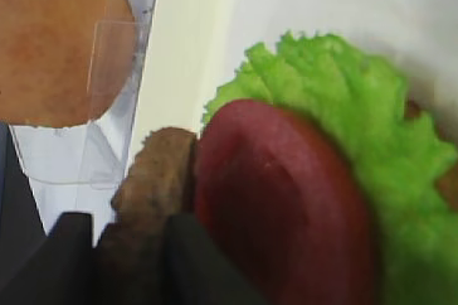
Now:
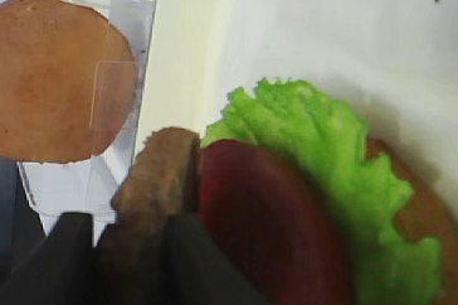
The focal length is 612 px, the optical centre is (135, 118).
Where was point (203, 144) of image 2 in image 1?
[213, 106]
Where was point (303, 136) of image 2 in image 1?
[331, 95]
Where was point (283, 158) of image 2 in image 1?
[306, 119]
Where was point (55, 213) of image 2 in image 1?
[47, 181]
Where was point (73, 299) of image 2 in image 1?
on the gripper
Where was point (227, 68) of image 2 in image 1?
[237, 28]
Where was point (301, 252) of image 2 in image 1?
[326, 220]
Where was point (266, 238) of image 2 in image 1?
[285, 205]
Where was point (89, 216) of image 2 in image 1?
on the gripper
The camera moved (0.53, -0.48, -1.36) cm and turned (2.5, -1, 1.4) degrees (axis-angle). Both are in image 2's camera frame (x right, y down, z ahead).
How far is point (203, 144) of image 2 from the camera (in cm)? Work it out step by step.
Same point in image 1: (213, 106)
Lens distortion: small
Without the rotation = (213, 106) rotated by (-2.5, 1, -1.4) degrees = (224, 131)
Parallax in x = 224 − 203 = 21 px
Pixels from centre = 224 − 135 = 89 px
Depth = (focal length × move right − pixels from centre × move ahead) ÷ parallax = (612 × 0.53 − 89 × (-1.36)) ÷ 21 = (324.36 − (-121.04)) ÷ 21 = 445.4 ÷ 21 = 21.2 cm
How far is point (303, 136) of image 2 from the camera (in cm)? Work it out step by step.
Same point in image 1: (331, 95)
Lens distortion: small
Without the rotation = (331, 95) rotated by (-2.5, 1, -1.4) degrees = (342, 117)
Parallax in x = 342 − 303 = 39 px
Pixels from centre = 342 − 135 = 207 px
Depth = (focal length × move right − pixels from centre × move ahead) ÷ parallax = (612 × 0.53 − 207 × (-1.36)) ÷ 39 = (324.36 − (-281.52)) ÷ 39 = 605.88 ÷ 39 = 15.5 cm
